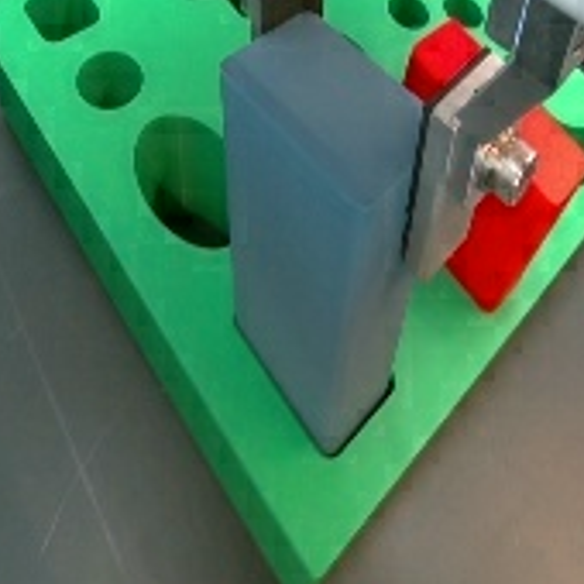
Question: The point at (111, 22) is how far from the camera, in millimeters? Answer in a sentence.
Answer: The z-distance from the camera to the point at (111, 22) is 242 millimeters.

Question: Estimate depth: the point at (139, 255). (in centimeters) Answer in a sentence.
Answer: The point at (139, 255) sits 19.5 centimeters from the camera.

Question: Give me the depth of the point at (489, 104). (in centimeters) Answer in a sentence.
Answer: The point at (489, 104) is at a depth of 10.0 centimeters.

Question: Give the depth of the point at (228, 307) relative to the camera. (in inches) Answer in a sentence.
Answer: The z-distance from the camera to the point at (228, 307) is 7.5 inches.

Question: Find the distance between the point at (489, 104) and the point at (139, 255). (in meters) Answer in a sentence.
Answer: Taking depth into account, the point at (489, 104) and the point at (139, 255) are 0.133 meters apart.

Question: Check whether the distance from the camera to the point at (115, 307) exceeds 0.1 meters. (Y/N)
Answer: Y

